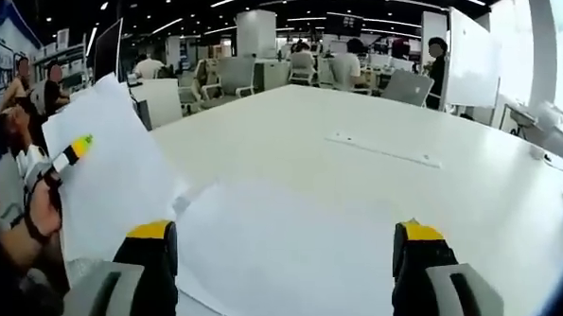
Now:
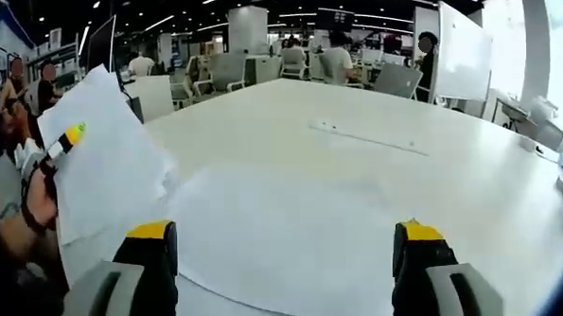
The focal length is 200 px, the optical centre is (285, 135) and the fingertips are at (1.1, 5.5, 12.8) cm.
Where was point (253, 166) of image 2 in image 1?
[265, 181]
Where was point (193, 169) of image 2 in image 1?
[201, 182]
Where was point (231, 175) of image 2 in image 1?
[242, 191]
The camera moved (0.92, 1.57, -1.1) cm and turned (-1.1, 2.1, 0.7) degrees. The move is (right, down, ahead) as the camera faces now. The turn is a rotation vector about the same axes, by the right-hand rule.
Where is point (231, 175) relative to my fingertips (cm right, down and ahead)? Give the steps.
In image 1: (242, 191)
Lens distortion: too large to triangulate
Depth ≈ 31.0 cm
Right of the camera ≈ -8.7 cm
Down from the camera ≈ 6.4 cm
From the fingertips = (right, down, depth) - fingertips = (-8.7, 6.4, 31.0) - (1.1, 5.5, 12.8) = (-9.8, 0.9, 18.2) cm
Would closing now pinch that exact spot? no
